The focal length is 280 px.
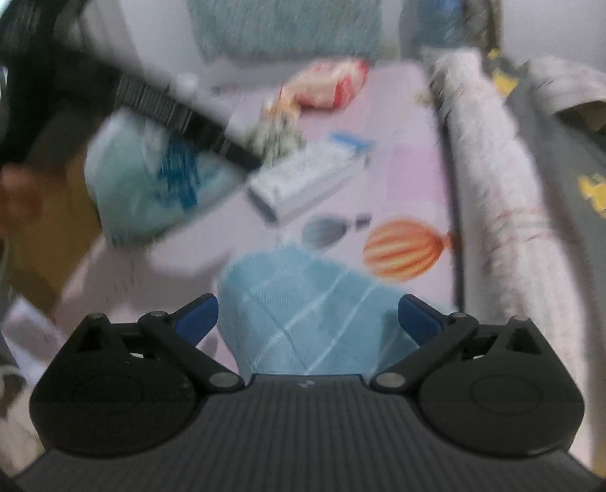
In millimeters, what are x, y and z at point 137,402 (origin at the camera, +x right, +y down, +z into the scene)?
(-36, 36, 45)

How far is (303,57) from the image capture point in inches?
58.54

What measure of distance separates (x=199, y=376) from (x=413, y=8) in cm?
160.7

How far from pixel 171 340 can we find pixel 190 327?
0.025 metres

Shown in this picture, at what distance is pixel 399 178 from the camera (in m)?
0.288

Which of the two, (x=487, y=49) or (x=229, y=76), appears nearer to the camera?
(x=487, y=49)

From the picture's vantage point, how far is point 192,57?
1.625 metres

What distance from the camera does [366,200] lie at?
0.902 feet

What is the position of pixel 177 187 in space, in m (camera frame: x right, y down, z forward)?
(-0.143, -0.054, 0.290)

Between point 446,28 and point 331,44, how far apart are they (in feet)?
2.241

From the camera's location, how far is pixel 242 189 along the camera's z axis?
331mm

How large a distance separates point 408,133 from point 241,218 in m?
0.243

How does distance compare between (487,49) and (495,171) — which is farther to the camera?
(487,49)

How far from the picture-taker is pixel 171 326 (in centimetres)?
8.1

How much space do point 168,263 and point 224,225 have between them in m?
0.076

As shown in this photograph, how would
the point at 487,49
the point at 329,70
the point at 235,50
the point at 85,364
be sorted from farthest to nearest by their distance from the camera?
the point at 235,50 > the point at 487,49 > the point at 329,70 > the point at 85,364

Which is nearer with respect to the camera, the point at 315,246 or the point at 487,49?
the point at 315,246

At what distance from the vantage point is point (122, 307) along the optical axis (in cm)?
25.1

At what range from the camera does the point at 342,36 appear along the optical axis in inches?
52.22

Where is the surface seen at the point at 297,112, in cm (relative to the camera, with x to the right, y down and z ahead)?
(-1.3, -18.8, 40.4)

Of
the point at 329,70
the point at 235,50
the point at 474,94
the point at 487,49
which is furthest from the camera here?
the point at 235,50

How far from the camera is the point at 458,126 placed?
0.246 meters

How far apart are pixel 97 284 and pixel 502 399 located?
38.9 centimetres
